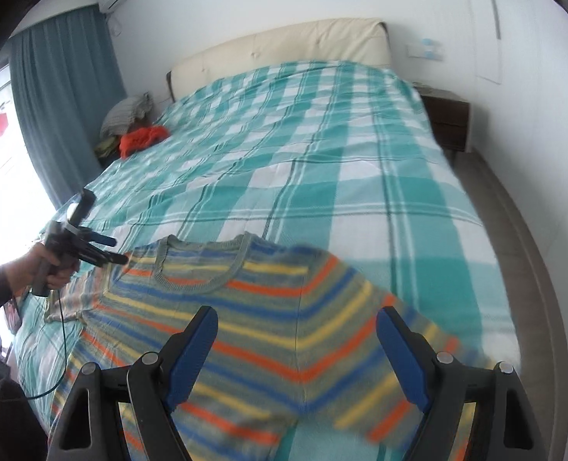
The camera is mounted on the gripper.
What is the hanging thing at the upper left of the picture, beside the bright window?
It is a grey curtain.

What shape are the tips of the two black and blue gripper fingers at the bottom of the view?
Tapered, narrowing toward the tip

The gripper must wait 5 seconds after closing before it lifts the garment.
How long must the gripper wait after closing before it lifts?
5 seconds

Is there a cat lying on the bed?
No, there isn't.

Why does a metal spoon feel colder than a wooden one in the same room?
Metal conducts heat away from your hand faster than wood does.

How far is the bed at (331, 142) from where the picture was taken? Reply in plain English.
I'd say 0.54 m.

